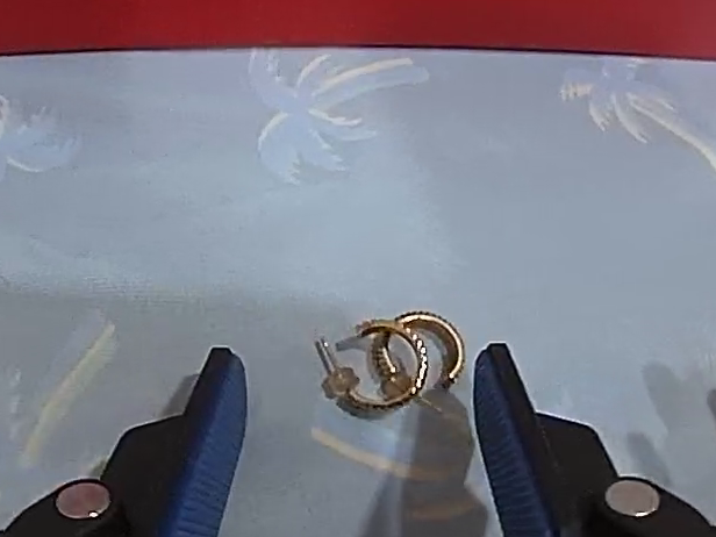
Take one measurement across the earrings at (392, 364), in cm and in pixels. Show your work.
Actual size ≈ 1.8 cm
Opposite edges: (380, 318), (404, 404)
Size in the image = √((404 − 380)² + (404 − 318)²) = 89 px
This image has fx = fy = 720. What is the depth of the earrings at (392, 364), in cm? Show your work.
Depth = focal length × actual size ÷ size in the image = 720 × 1.8 ÷ 89 = 14.6 cm
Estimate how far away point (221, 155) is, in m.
0.16
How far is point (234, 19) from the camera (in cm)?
16.8
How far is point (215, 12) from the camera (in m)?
0.17
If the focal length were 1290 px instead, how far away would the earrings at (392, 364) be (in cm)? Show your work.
Depth = focal length × actual size ÷ size in the image = 1290 × 1.8 ÷ 89 = 26.1 cm
